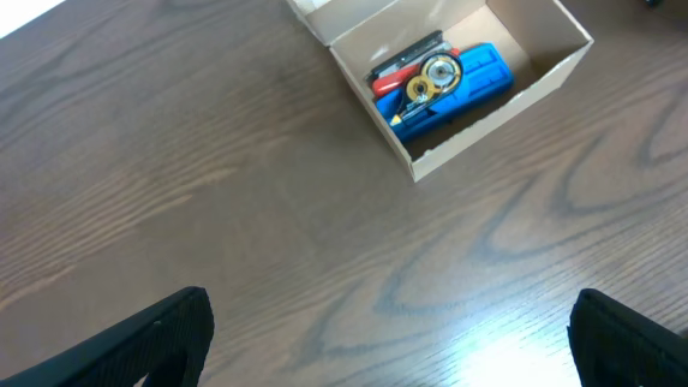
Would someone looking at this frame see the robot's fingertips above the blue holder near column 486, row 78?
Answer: no
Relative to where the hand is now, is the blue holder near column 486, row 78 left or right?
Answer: right
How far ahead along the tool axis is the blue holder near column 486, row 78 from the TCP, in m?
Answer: 0.347 m
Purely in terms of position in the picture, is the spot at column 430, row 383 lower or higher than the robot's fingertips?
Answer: lower
